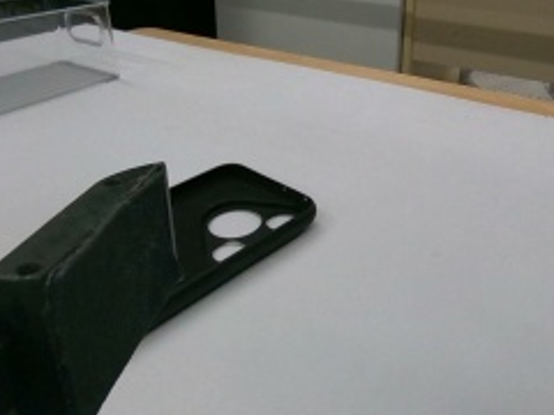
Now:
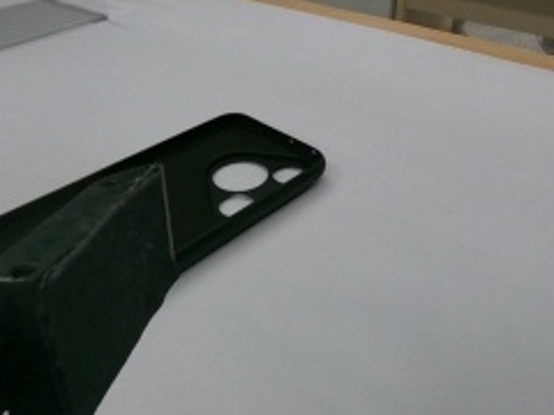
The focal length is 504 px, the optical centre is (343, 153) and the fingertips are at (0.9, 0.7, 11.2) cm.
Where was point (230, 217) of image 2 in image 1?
[222, 262]
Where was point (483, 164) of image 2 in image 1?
[475, 208]
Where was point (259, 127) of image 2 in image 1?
[255, 177]
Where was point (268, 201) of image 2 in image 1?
[260, 246]
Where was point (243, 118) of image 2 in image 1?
[240, 169]
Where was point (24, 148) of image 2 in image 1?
[32, 201]
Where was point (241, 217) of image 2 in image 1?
[232, 262]
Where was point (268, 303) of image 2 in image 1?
[255, 345]
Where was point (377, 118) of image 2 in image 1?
[370, 166]
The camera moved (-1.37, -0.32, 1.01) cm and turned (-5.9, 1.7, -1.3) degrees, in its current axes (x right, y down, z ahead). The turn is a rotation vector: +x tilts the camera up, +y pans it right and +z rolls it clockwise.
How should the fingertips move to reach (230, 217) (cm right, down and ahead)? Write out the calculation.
Match in image 1: (222, 262)
Lens distortion: small
With the camera's turn undone = (222, 262) rotated by (5.9, -1.7, 1.3) degrees = (206, 206)
Parallax in x = 206 - 230 = -24 px
Pixels from centre = 206 - 343 = -137 px
Depth = (focal length * move right - pixels from centre * move ahead) / parallax = (504 * (-1.37) - (-137) * 1.01) / (-24) = (-690.48 - (-138.37)) / (-24) = -552.11 / (-24) = 23.0 cm
Right of the camera = (x - centre x) * depth / focal length = (230 - 343) * 23.0 / 504 = -5.2 cm
Down from the camera = (y - centre y) * depth / focal length = (217 - 153) * 23.0 / 504 = 2.9 cm
From the fingertips = (right, down, depth) - fingertips = (-5.2, 2.9, 23.0) - (0.9, 0.7, 11.2) = (-6.1, 2.2, 11.8) cm
Is that point where the fingertips would close? no
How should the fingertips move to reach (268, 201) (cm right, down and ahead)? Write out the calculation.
Match in image 1: (260, 246)
Lens distortion: small
With the camera's turn undone = (260, 246) rotated by (5.9, -1.7, 1.3) degrees = (244, 191)
Parallax in x = 244 - 268 = -24 px
Pixels from centre = 244 - 343 = -99 px
Depth = (focal length * move right - pixels from centre * move ahead) / parallax = (504 * (-1.37) - (-99) * 1.01) / (-24) = (-690.48 - (-99.99)) / (-24) = -590.49 / (-24) = 24.6 cm
Right of the camera = (x - centre x) * depth / focal length = (268 - 343) * 24.6 / 504 = -3.7 cm
Down from the camera = (y - centre y) * depth / focal length = (201 - 153) * 24.6 / 504 = 2.3 cm
From the fingertips = (right, down, depth) - fingertips = (-3.7, 2.3, 24.6) - (0.9, 0.7, 11.2) = (-4.6, 1.6, 13.4) cm
Is that point where the fingertips would close? no
